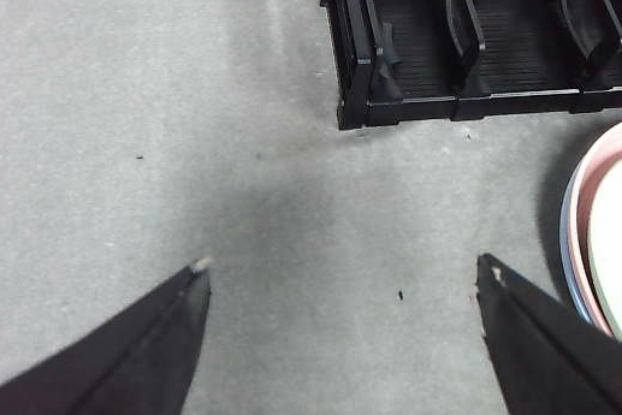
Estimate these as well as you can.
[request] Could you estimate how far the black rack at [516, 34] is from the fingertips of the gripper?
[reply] 0.344m
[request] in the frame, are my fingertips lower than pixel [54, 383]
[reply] no
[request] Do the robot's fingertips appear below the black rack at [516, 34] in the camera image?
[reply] yes
